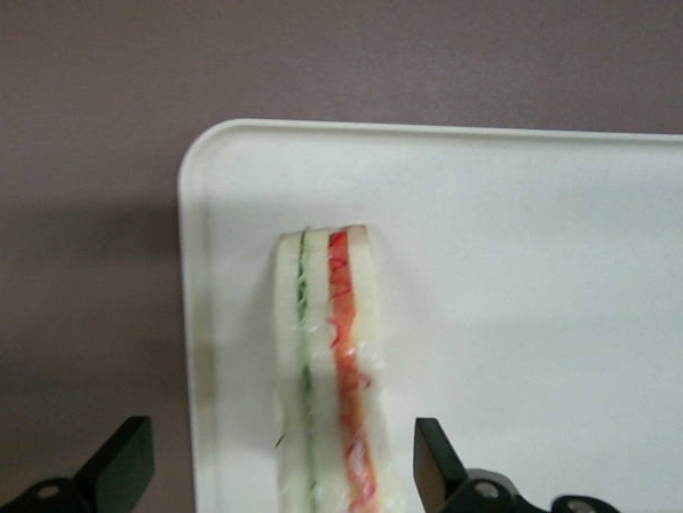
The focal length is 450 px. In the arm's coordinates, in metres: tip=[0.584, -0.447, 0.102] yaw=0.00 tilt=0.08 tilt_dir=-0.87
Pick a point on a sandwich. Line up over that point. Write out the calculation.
Sandwich: at (332, 389)
Where the gripper would land: (288, 381)
Offset right in the picture ≈ 0.020 m
Offset up in the picture ≈ -0.002 m
Picture right, in the arm's axes = (cos(yaw), sin(yaw)) = (cos(0.00), sin(0.00)) = (1.000, 0.000)
Picture up, in the arm's axes = (-sin(yaw), cos(yaw)) = (0.000, 1.000)
Move = offset right × picture right + offset up × picture up = 0.020 × (1.000, 0.000) + (-0.002) × (0.000, 1.000) = (0.020, -0.002) m
Target = tip + move = (0.584, -0.447) + (0.020, -0.002) = (0.604, -0.449) m
Distance to move = √(0.020² + (-0.002)²) = 0.02010 m
Already lined up (within 0.02 m)? 0.02010 ≥ 0.02, so no
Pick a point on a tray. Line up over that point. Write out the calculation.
Tray: at (546, 253)
Where the gripper would land: (288, 381)
Offset right in the picture ≈ 0.149 m
Offset up in the picture ≈ 0.045 m
Picture right, in the arm's axes = (cos(yaw), sin(yaw)) = (cos(0.00), sin(0.00)) = (1.000, 0.000)
Picture up, in the arm's axes = (-sin(yaw), cos(yaw)) = (0.000, 1.000)
Move = offset right × picture right + offset up × picture up = 0.149 × (1.000, 0.000) + 0.045 × (0.000, 1.000) = (0.149, 0.045) m
Target = tip + move = (0.584, -0.447) + (0.149, 0.045) = (0.733, -0.402) m
Distance to move = √(0.149² + 0.045²) = 0.156 m
Already lined up (within 0.02 m)? 0.156 ≥ 0.02, so no
